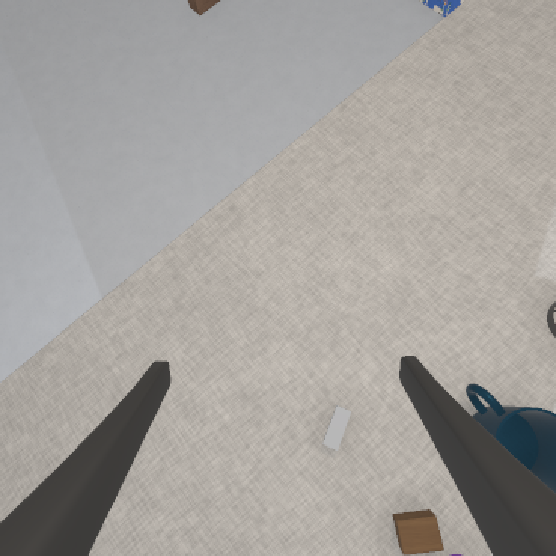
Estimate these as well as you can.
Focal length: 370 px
**Question:** Give me the depth of the point at (491, 419). I need it in inches. A rough figure will do.
**Answer:** ~15 inches

**Question:** right of the claw: the block @ (418, 532)? (yes/no)
**Answer:** yes

**Question:** Align with the block @ (336, 428): left or right?
**Answer:** right

**Question:** lateral/vertical alignment correction for the point at (192, 538)
I need it in inches. A rough figure will do.
**Answer:** left by 4 inches, down by 14 inches

**Question:** What move do the gripper fingers need, in their own frame, to reach the mug @ (534, 439)? I need it in inches. A rough figure will do.
**Answer:** right by 11 inches, down by 9 inches, forward by 10 inches

